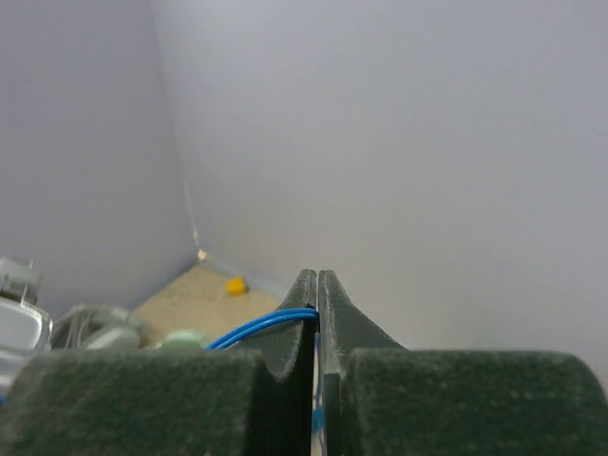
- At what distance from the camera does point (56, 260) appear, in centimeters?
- 84 centimeters
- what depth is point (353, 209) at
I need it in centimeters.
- 77 centimeters
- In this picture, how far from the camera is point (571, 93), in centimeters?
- 50 centimeters
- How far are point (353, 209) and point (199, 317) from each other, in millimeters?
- 445 millimeters
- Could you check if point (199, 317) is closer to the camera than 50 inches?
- yes
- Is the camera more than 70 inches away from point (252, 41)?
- no
